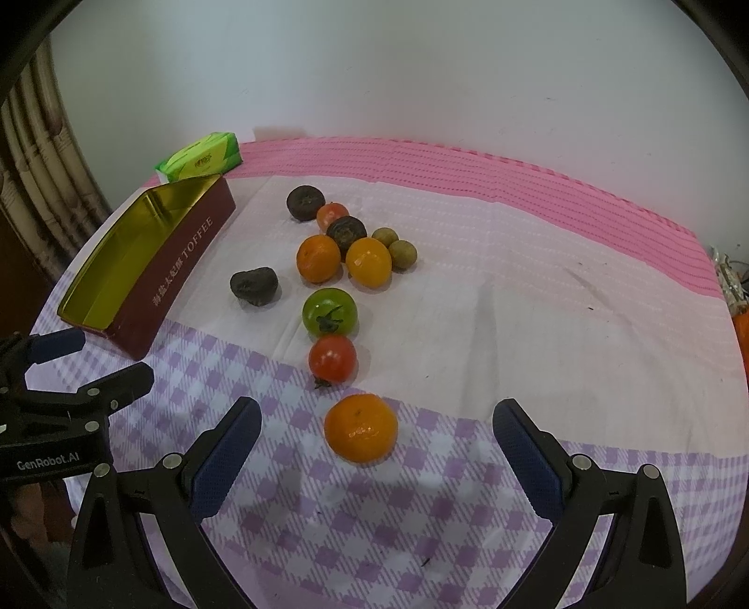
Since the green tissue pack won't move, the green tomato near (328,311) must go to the left in the image to meet it.
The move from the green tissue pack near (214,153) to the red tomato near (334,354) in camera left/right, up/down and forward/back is 9.2 in right, 11.2 in down and 7.3 in back.
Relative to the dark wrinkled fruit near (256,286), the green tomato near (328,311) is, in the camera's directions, 2.4 in right, 0.8 in down and 0.9 in back.
